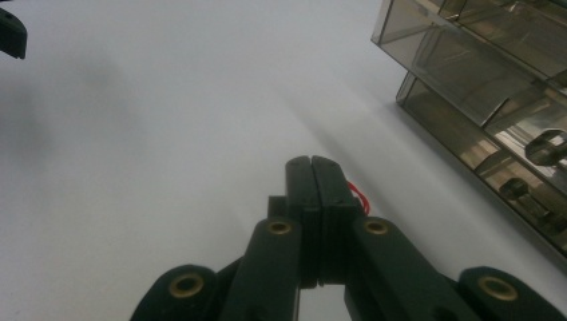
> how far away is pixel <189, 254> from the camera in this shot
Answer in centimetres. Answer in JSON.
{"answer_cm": 15.9}
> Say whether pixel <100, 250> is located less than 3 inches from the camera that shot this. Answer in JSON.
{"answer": false}
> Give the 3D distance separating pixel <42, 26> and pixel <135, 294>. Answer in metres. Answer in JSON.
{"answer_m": 0.282}
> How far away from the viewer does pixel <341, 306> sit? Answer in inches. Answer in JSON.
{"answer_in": 5.9}
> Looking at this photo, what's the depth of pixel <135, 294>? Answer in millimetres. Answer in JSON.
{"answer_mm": 145}
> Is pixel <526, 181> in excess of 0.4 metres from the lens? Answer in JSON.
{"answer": false}
